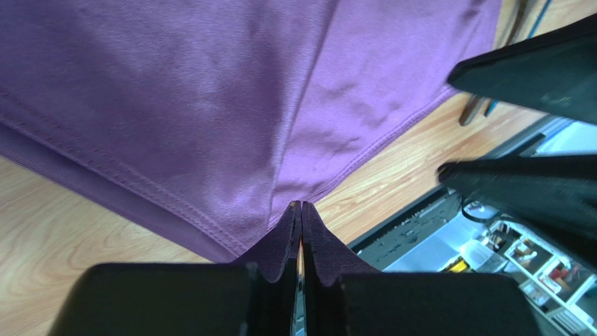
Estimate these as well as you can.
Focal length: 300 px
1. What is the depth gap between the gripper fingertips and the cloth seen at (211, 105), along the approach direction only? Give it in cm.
1.9cm
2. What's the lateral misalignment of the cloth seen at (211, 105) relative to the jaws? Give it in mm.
Left by 37mm
